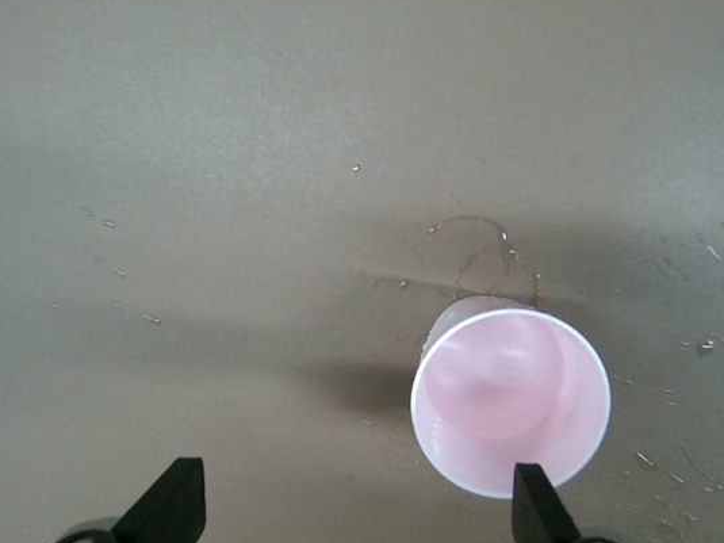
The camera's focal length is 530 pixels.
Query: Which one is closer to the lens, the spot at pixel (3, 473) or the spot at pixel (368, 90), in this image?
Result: spot at pixel (368, 90)
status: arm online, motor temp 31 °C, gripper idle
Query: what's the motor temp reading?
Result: The motor temp is 31 °C.
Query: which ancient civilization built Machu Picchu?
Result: the Inca
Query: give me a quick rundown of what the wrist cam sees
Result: A pink cup sits on a plain greyish-brown surface, with its open top facing the camera. There are clear droplets and a wet ring mark scattered around it. Two black gripper fingers poke in from the bottom edge.
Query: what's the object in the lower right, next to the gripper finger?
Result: It's a pink cup with a white rim.
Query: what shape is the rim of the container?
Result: round, like a circle
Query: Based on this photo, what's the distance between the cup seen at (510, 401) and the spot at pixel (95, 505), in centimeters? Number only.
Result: 25.0
